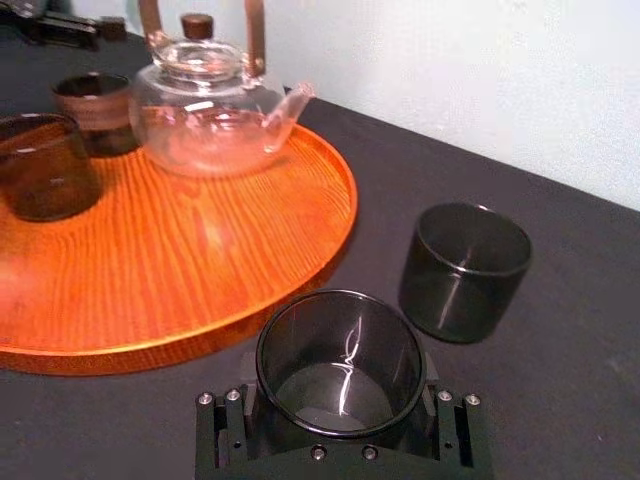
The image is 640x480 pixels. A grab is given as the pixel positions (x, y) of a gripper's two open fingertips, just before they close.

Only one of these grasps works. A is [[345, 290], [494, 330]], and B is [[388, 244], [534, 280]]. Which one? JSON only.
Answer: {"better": "B", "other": "slips"}

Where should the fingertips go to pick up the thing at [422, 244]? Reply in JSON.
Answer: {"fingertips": [[392, 247], [533, 300]]}

